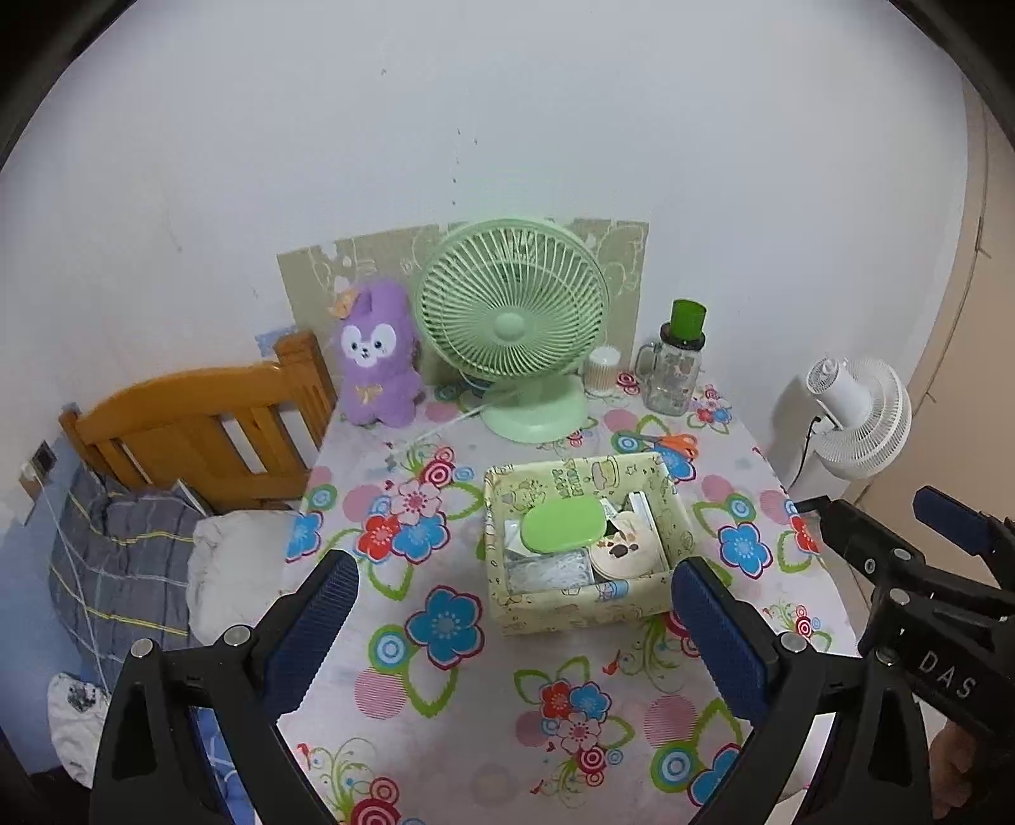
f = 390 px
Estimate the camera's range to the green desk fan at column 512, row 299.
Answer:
37.6 cm
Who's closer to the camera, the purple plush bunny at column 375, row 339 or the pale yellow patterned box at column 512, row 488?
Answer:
the pale yellow patterned box
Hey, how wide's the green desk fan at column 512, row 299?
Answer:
21.6 cm
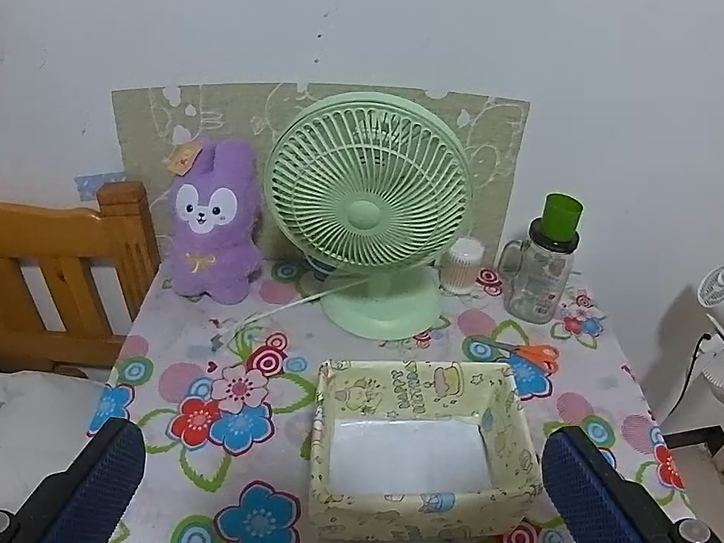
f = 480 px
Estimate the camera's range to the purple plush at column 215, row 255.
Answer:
64.0 cm
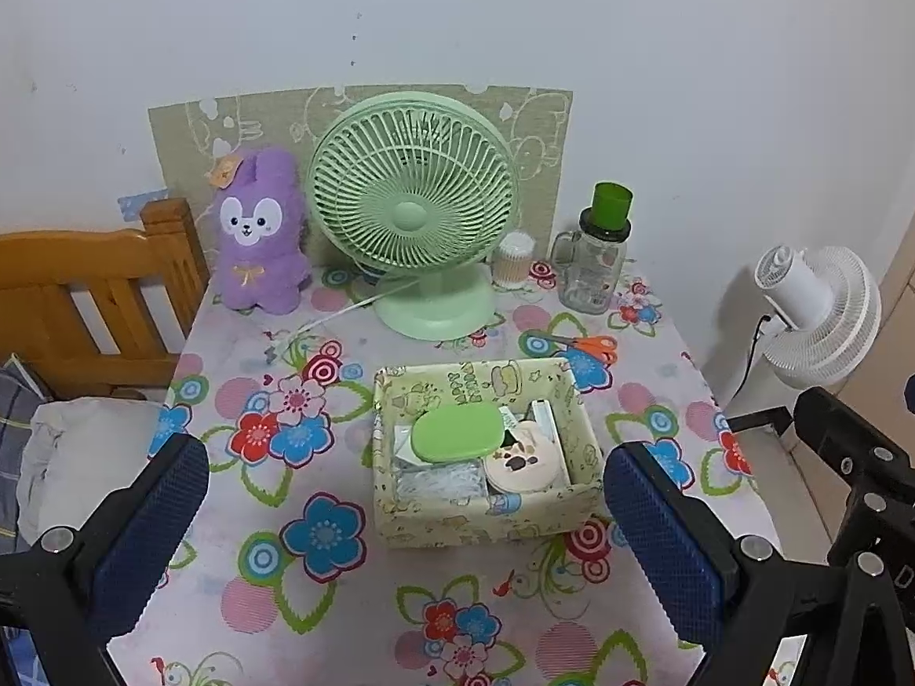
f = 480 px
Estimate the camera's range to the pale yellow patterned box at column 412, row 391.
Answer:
48.2 cm
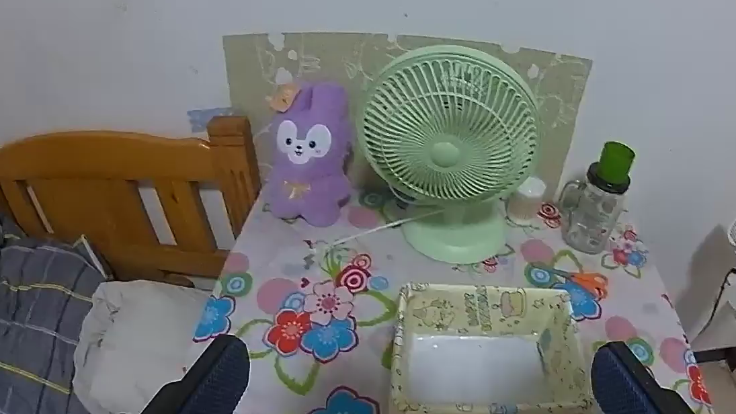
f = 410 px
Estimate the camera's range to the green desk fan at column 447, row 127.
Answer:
43.5 cm
